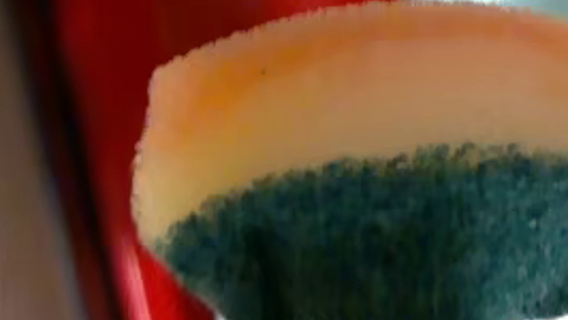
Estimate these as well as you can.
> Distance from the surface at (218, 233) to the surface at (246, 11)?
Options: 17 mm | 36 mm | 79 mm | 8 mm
79 mm
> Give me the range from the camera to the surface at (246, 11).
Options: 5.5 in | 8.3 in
5.5 in
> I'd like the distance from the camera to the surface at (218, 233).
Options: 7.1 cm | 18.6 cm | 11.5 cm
7.1 cm
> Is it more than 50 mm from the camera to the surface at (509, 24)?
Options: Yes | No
Yes
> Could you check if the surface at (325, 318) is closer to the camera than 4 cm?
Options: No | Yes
No
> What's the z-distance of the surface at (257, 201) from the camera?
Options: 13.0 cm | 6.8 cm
6.8 cm
